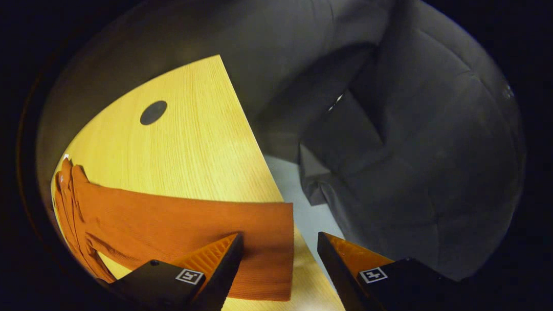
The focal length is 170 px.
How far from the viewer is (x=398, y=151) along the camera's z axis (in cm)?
35.7

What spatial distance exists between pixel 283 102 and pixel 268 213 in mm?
374

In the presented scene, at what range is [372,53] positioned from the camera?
27.4cm

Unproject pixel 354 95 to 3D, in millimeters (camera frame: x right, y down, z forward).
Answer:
(225, -203, 413)

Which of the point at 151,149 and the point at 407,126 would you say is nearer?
the point at 151,149

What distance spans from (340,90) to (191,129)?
0.42m

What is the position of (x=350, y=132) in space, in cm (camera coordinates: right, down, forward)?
(23.8, -8.5, 48.6)

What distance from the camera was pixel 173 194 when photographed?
0.15 meters

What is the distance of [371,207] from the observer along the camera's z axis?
1.764 ft

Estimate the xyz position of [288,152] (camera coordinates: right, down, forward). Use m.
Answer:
(0.050, -0.016, 0.695)

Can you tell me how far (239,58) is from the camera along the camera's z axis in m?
0.28

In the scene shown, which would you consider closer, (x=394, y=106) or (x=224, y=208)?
(x=224, y=208)

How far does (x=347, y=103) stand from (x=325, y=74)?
13.8 cm

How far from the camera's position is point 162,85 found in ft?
0.81

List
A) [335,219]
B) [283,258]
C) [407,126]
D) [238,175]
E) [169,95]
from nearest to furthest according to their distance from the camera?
[283,258]
[238,175]
[169,95]
[407,126]
[335,219]

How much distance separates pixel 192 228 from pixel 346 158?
1.785 feet

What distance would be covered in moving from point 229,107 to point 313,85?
27.8 cm

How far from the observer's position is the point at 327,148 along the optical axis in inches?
23.81

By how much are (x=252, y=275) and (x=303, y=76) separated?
1.422ft

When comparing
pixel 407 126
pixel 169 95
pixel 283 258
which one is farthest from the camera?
pixel 407 126

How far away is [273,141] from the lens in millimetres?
643

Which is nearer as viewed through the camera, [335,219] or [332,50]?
[332,50]

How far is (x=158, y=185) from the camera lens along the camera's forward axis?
0.510 feet
